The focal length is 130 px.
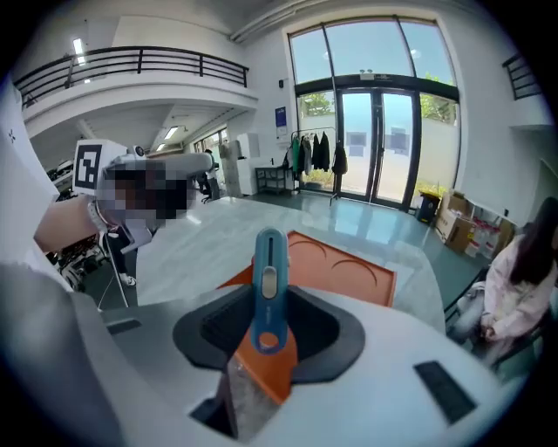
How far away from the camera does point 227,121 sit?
3415mm

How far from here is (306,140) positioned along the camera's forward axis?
2.397 m

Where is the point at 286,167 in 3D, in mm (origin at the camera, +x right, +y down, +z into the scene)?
(296, -1298, 2890)

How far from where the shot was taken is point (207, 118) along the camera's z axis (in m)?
3.298

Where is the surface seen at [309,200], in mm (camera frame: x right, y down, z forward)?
(789, -514, 2845)

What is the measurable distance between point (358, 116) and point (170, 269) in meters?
3.369

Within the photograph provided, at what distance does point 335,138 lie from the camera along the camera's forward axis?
7.590ft

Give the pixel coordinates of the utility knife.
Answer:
(267, 270)

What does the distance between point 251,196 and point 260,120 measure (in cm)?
201.6

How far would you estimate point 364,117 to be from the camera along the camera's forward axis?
6.038ft

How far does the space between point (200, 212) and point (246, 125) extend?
11.851 ft

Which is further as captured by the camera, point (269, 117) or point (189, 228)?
point (269, 117)

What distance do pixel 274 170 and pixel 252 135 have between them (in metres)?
1.161

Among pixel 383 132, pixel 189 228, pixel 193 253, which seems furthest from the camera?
pixel 383 132

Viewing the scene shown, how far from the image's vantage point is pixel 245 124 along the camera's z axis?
3123 mm

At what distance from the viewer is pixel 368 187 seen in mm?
2423

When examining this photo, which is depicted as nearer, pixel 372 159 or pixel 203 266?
pixel 203 266

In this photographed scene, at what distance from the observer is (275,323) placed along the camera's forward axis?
10.9 cm
